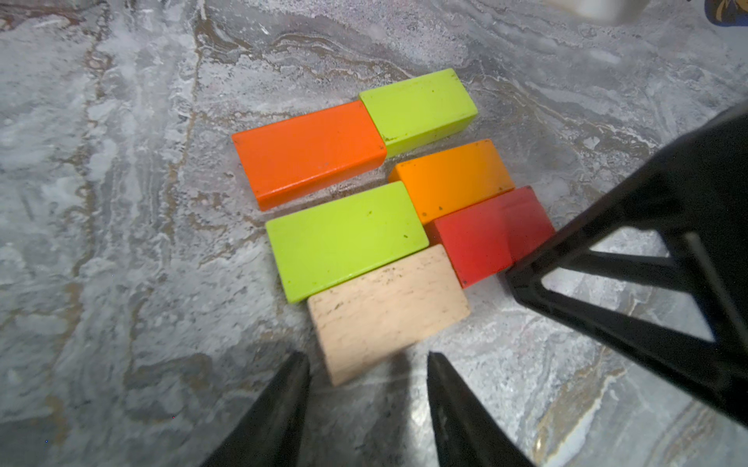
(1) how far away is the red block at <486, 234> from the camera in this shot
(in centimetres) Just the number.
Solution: 10.7
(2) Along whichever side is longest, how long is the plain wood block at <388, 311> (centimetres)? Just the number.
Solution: 5.4
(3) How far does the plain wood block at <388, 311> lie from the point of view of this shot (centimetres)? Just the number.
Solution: 9.0
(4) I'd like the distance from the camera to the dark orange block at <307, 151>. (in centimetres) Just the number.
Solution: 10.2
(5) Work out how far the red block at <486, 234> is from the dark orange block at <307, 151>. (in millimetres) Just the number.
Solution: 78
